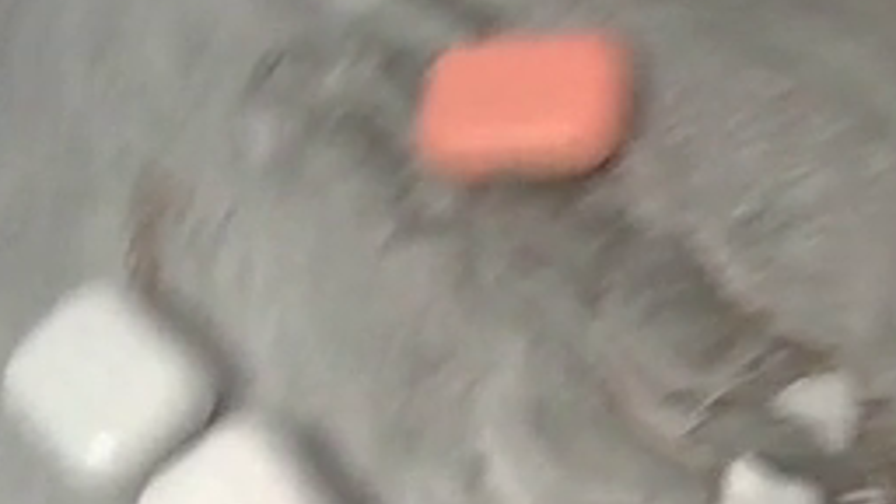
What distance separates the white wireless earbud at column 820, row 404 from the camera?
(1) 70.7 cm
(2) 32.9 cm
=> (2)
